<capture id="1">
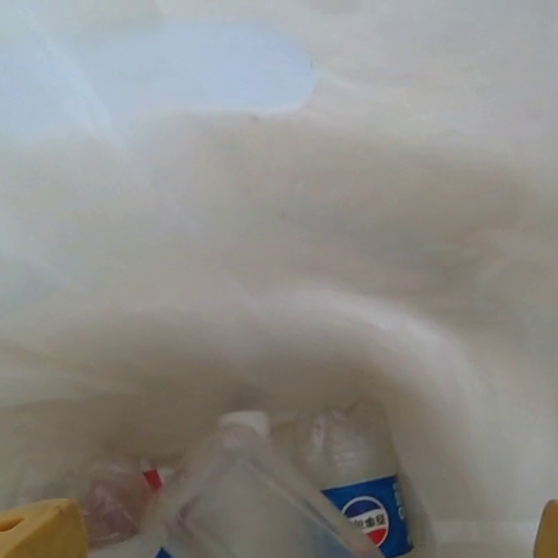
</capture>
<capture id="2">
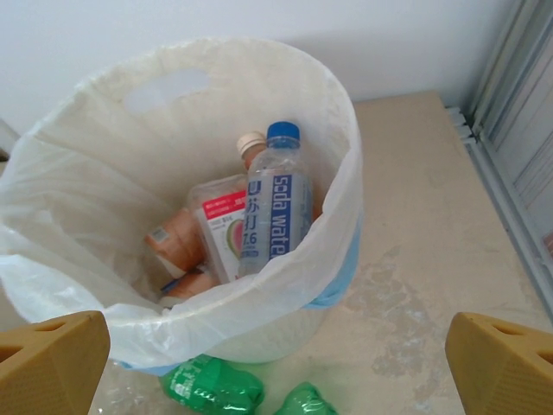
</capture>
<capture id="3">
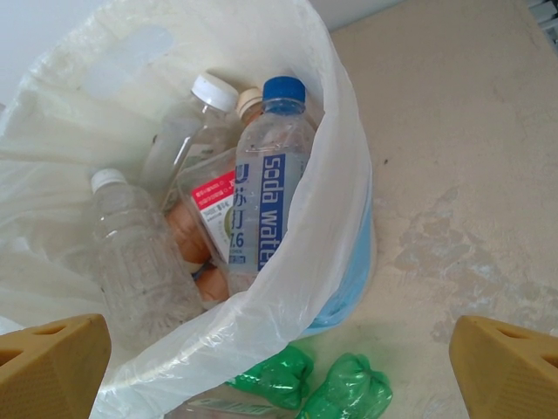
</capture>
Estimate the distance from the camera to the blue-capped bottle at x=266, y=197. Its depth is about 0.219m.
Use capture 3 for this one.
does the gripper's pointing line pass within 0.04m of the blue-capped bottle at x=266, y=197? Yep
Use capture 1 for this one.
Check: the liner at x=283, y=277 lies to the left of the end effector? Yep
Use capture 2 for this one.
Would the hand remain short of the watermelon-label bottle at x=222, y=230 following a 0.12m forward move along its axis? Yep
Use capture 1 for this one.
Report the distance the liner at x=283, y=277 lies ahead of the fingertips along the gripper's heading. 0.131m forward.
